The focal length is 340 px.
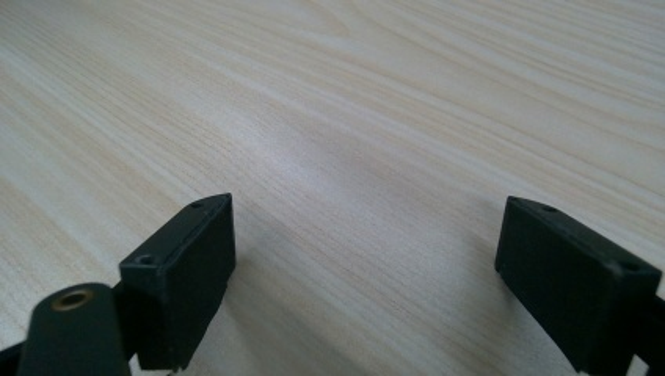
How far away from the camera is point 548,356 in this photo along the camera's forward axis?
3.69 inches

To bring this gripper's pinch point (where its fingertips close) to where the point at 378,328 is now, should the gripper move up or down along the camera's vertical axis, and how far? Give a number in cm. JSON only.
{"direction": "down", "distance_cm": 3.4}

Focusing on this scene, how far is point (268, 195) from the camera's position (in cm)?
11.7

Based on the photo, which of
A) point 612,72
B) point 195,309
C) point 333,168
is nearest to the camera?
point 195,309

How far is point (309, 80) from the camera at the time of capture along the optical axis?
0.465 feet

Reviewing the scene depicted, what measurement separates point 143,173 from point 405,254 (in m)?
0.095

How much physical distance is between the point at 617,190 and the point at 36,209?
0.198 m

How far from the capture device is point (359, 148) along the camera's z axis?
0.126m

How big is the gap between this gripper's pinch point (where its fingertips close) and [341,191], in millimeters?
9

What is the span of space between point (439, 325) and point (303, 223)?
5.1 centimetres

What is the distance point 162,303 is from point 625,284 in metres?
0.076

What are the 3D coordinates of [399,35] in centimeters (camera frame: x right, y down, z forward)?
(3.1, -7.0, 15.6)

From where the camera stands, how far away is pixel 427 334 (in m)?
0.096

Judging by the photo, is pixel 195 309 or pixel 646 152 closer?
pixel 195 309

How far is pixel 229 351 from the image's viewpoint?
9.4cm

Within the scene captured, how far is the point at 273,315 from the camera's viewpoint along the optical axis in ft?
0.324

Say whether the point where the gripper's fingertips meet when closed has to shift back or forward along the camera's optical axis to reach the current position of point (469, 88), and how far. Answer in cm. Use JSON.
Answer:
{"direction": "forward", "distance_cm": 2.8}

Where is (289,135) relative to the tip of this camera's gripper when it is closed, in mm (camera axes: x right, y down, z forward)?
(-25, -26, 16)

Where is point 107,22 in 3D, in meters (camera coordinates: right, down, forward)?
(-0.105, -0.078, 0.159)

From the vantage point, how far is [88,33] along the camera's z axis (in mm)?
155

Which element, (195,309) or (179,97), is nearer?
(195,309)

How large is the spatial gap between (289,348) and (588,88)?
0.154 meters

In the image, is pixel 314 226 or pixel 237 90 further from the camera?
pixel 237 90

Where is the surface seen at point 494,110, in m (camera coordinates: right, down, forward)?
(0.065, -0.031, 0.135)

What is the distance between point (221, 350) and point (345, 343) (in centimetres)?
3.5

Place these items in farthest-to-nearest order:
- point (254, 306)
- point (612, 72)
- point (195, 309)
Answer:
point (612, 72)
point (254, 306)
point (195, 309)

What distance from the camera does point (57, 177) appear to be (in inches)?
4.70
